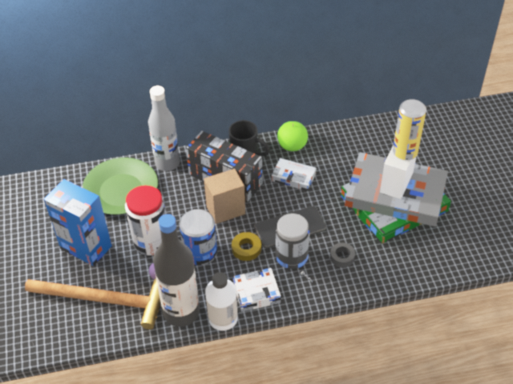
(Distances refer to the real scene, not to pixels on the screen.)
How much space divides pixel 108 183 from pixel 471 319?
1.350 meters

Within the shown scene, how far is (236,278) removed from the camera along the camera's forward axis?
1.688 metres

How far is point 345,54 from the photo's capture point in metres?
2.178

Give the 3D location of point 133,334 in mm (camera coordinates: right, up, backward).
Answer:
(-250, -289, -1638)

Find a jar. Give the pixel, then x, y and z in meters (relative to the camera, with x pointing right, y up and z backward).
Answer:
(145,218), at (-0.229, -0.054, -1.664)

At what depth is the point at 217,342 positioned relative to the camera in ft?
8.481

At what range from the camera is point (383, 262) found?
1.743 metres

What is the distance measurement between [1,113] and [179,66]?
1.558 feet

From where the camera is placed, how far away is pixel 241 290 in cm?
166.9

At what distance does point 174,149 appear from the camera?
1.887 metres

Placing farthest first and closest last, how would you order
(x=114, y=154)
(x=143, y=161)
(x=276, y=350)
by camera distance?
(x=276, y=350) → (x=114, y=154) → (x=143, y=161)

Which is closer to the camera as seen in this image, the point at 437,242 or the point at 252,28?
the point at 437,242

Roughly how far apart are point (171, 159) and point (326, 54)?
55.1cm

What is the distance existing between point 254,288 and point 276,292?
0.156 feet

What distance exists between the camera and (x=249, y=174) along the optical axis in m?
1.801

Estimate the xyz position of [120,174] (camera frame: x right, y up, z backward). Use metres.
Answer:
(-0.323, 0.043, -1.918)

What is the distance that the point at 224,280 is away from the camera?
1549mm

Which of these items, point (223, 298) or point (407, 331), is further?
point (407, 331)
